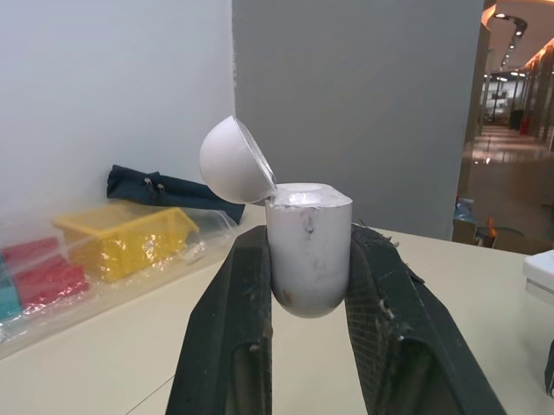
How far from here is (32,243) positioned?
0.495 m

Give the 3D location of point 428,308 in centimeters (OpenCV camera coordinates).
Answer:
(2.9, 1.9, 6.3)

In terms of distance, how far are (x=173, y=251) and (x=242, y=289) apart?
0.480 meters

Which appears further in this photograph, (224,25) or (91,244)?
(224,25)

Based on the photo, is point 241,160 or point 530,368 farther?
point 530,368

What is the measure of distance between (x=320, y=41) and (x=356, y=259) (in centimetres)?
84.1

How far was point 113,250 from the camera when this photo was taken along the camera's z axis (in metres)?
0.472

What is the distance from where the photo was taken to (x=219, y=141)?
3.23 inches

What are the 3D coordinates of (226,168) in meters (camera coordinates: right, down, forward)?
(-0.012, -0.009, 0.083)

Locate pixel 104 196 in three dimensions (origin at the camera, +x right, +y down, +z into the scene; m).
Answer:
(-0.320, -0.021, 0.626)

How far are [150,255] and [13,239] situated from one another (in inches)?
8.41

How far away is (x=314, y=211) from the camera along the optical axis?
75 millimetres

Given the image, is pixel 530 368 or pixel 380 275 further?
pixel 530 368

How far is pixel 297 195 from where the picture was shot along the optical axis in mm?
81

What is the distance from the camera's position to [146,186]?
0.626m

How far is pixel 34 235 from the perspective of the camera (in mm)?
529

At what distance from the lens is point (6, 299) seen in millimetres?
381

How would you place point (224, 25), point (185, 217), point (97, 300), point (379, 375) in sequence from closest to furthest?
point (379, 375)
point (97, 300)
point (185, 217)
point (224, 25)

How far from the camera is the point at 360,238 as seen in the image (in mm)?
82

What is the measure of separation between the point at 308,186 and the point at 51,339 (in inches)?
14.54

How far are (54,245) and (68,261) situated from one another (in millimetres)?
53

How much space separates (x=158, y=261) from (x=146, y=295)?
83 millimetres

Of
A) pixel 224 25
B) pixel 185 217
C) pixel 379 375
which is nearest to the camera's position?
pixel 379 375
